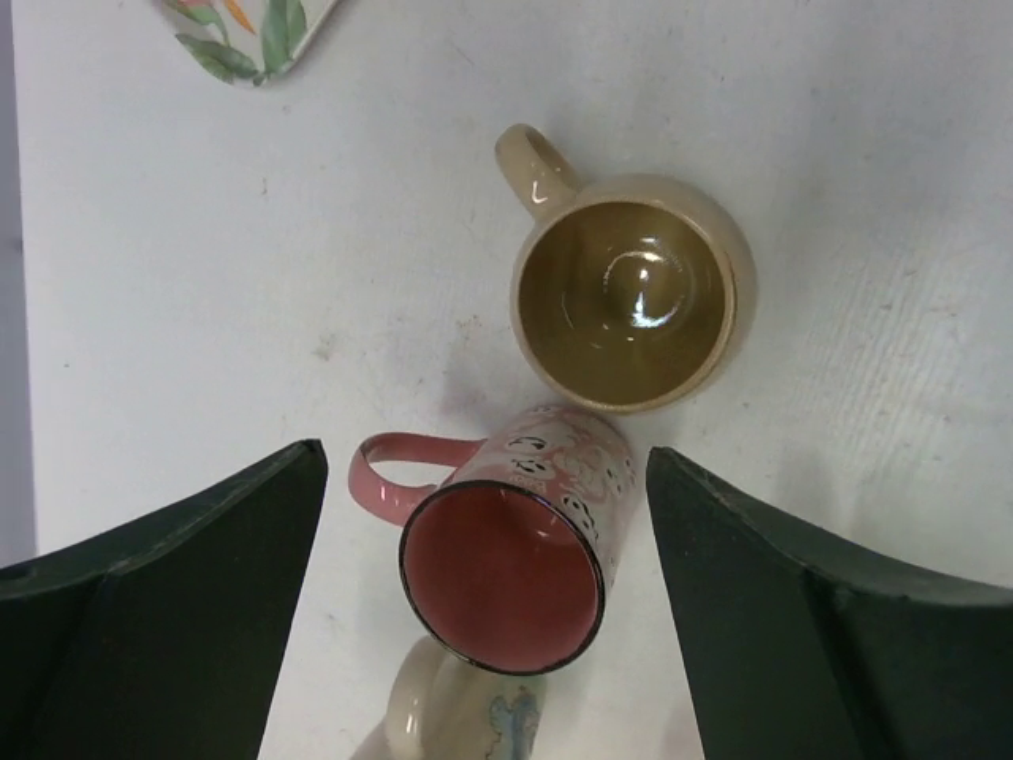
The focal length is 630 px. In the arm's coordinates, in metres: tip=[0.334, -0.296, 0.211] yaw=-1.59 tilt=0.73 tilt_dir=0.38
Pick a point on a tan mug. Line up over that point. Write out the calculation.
Tan mug: at (633, 293)
Going straight down, the gripper lands at: (589, 367)
Gap right in the picture ≈ 0.008 m
Gap up in the picture ≈ 0.027 m
Picture right, in the arm's axes = (cos(yaw), sin(yaw)) = (cos(-1.59), sin(-1.59)) = (-0.019, -1.000)
Picture up, in the arm's axes = (-sin(yaw), cos(yaw)) = (1.000, -0.019)
Move = gap right × picture right + gap up × picture up = 0.008 × (-0.019, -1.000) + 0.027 × (1.000, -0.019) = (0.027, -0.009) m
New position = tip + move = (0.334, -0.296) + (0.027, -0.009) = (0.361, -0.305) m
Distance to move = √(0.027² + (-0.009)²) = 0.028 m
Already lined up (within 0.02 m)? 0.028 ≥ 0.02, so no
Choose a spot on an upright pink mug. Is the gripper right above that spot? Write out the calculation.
Upright pink mug: at (515, 547)
Going straight down, the gripper lands at: (589, 367)
Gap right in the picture ≈ -0.044 m
Gap up in the picture ≈ -0.110 m
Picture right, in the arm's axes = (cos(yaw), sin(yaw)) = (cos(-1.59), sin(-1.59)) = (-0.019, -1.000)
Picture up, in the arm's axes = (-sin(yaw), cos(yaw)) = (1.000, -0.019)
Move = gap right × picture right + gap up × picture up = -0.044 × (-0.019, -1.000) + (-0.110) × (1.000, -0.019) = (-0.109, 0.046) m
New position = tip + move = (0.334, -0.296) + (-0.109, 0.046) = (0.225, -0.250) m
Distance to move = √((-0.109)² + 0.046²) = 0.118 m
Lined up (within 0.02 m)? 0.118 ≥ 0.02, so no
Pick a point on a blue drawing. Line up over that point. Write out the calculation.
Blue drawing: at (516, 721)
Going straight down, the gripper lands at: (589, 367)
Gap right in the picture ≈ -0.034 m
Gap up in the picture ≈ -0.200 m
Picture right, in the arm's axes = (cos(yaw), sin(yaw)) = (cos(-1.59), sin(-1.59)) = (-0.019, -1.000)
Picture up, in the arm's axes = (-sin(yaw), cos(yaw)) = (1.000, -0.019)
Move = gap right × picture right + gap up × picture up = -0.034 × (-0.019, -1.000) + (-0.200) × (1.000, -0.019) = (-0.199, 0.038) m
New position = tip + move = (0.334, -0.296) + (-0.199, 0.038) = (0.135, -0.258) m
Distance to move = √((-0.199)² + 0.038²) = 0.203 m
Already lined up (within 0.02 m)? 0.203 ≥ 0.02, so no
